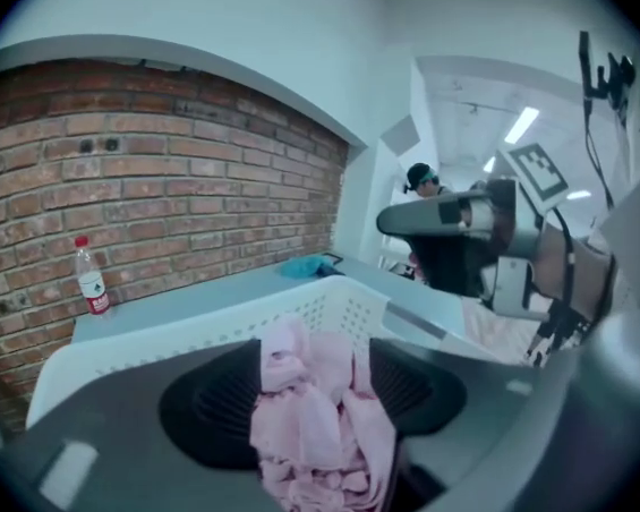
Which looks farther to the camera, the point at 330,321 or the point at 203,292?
the point at 203,292

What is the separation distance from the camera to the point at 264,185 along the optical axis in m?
0.62

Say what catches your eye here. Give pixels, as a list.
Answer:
- bunched pink cloth (318,445)

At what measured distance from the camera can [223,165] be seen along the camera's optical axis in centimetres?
47.5

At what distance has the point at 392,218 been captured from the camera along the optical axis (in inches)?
5.98

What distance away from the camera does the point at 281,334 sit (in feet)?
0.61

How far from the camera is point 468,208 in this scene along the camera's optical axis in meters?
0.11

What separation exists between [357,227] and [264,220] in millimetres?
577

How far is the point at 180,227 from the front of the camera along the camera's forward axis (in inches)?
16.90

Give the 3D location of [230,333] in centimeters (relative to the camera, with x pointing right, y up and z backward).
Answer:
(-9.0, -7.8, -15.2)

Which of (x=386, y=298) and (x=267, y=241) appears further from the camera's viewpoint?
(x=267, y=241)

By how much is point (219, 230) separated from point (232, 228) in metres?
0.05

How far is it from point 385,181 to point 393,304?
1.07 meters

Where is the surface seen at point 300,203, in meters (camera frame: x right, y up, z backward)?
(-0.092, 0.254, -0.801)

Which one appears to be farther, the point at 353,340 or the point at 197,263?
the point at 197,263

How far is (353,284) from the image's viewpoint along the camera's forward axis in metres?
0.24

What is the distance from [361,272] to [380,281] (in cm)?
10.8

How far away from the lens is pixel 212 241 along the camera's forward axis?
1.732 ft
